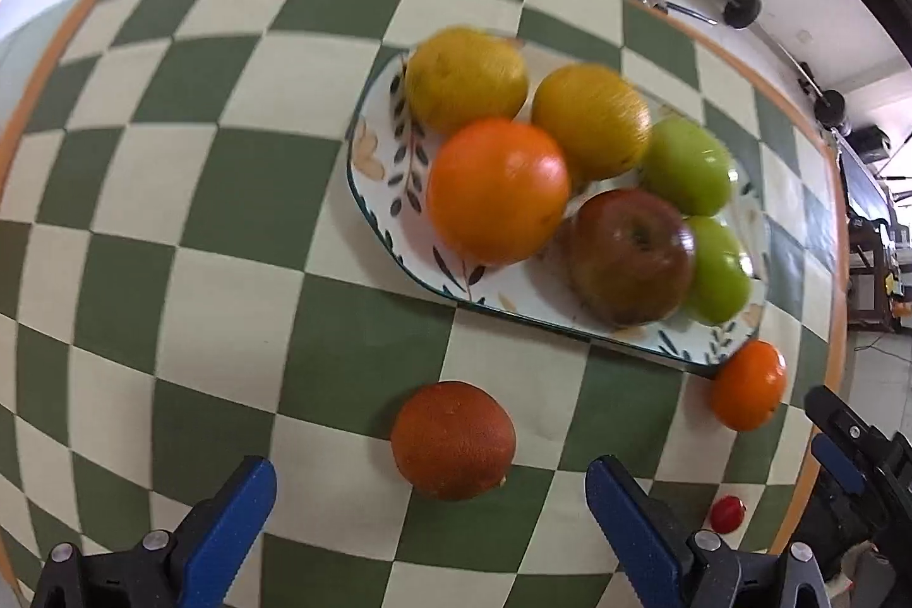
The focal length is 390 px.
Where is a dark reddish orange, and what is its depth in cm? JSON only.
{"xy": [452, 449], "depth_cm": 15.0}
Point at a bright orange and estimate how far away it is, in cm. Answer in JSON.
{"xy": [750, 383], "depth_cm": 17.3}
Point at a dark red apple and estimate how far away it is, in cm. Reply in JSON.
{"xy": [630, 257], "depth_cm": 14.0}
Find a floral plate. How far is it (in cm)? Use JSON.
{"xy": [384, 168], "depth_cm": 16.9}
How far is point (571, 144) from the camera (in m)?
0.146
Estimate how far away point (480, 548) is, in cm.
20.6
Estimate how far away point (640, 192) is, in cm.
14.4
